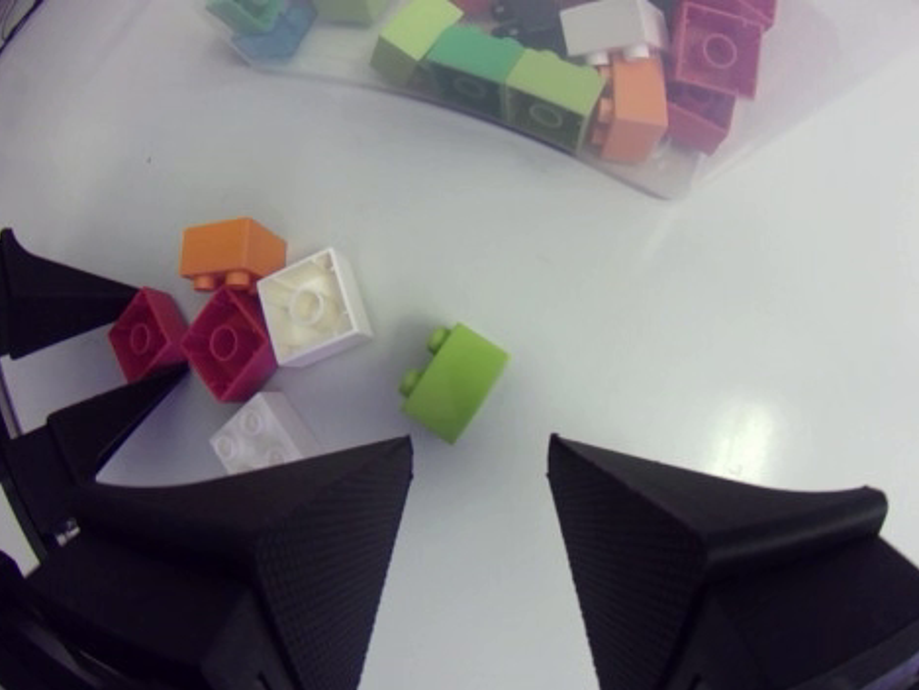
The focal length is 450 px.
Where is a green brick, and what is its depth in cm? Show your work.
Location: (445, 391)
Edge pixels: (423, 422), (478, 336)
Apparent span = √((478 - 423)² + (422 - 336)²) = 102 px
Physical span ≈ 2.9 cm
Distance from the camera = focal length · physical span / apparent span = 450 · 2.9 / 102 = 12.8 cm
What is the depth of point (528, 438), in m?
0.156
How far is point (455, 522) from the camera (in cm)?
15.3
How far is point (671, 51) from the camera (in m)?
0.084
